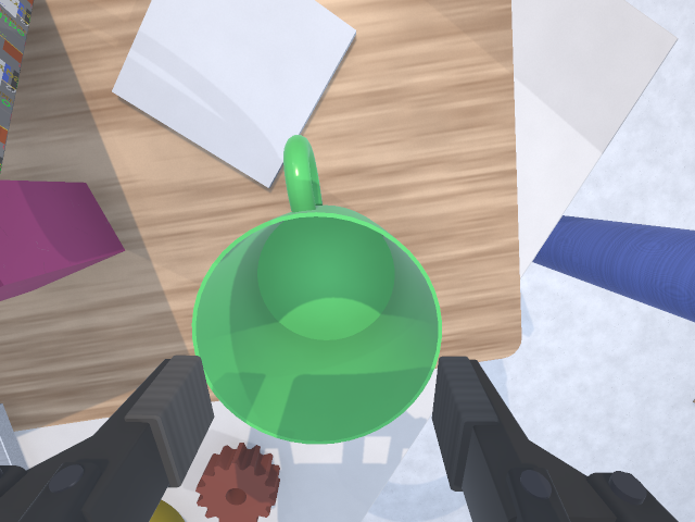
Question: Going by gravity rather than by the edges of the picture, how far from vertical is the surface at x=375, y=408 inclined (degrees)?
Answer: 0

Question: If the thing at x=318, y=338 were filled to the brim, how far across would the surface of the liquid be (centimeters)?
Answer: 9.0

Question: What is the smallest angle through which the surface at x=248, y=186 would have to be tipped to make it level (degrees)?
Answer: 0

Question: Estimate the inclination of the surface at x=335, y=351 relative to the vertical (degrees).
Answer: 2

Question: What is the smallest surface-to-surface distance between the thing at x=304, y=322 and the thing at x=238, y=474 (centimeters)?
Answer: 9.6

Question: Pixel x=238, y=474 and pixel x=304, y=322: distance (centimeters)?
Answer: 11.7

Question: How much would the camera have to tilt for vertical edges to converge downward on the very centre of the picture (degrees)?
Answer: 13

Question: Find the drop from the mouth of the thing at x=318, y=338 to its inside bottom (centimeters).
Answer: 8.6

